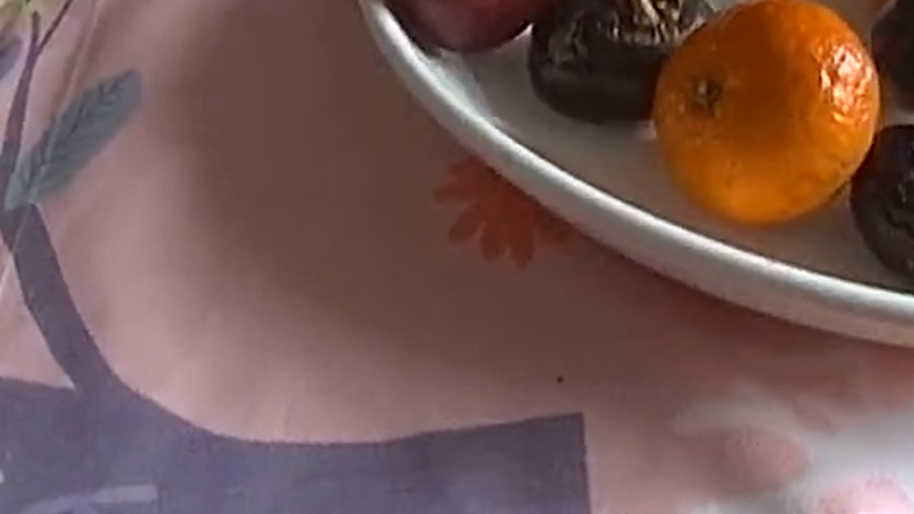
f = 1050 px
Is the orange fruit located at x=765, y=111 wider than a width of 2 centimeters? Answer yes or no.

Yes.

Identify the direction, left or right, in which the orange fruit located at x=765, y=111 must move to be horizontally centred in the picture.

left

